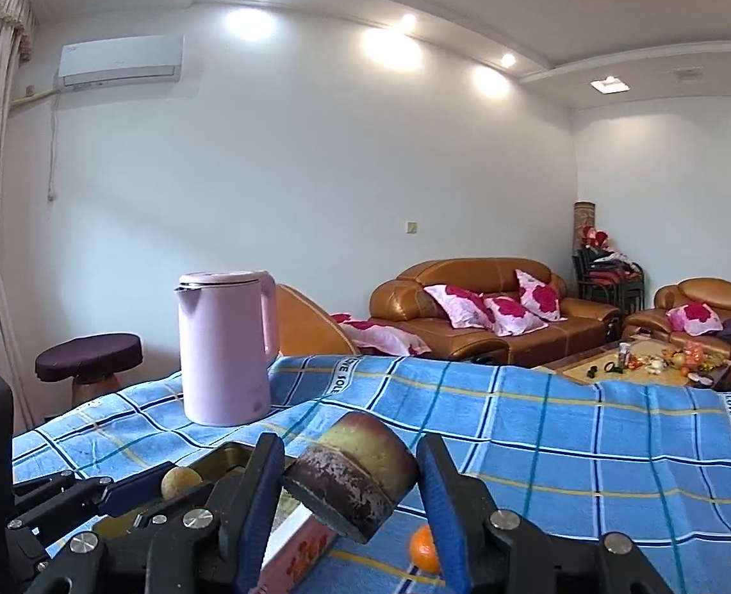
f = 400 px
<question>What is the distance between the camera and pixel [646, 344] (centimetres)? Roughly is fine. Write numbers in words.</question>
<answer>one hundred eighty-eight centimetres</answer>
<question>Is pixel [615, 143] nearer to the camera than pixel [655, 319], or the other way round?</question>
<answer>pixel [655, 319]</answer>
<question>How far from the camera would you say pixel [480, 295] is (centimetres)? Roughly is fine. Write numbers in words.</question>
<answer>two hundred seventy-six centimetres</answer>
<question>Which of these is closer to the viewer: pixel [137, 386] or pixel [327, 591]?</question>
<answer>pixel [327, 591]</answer>
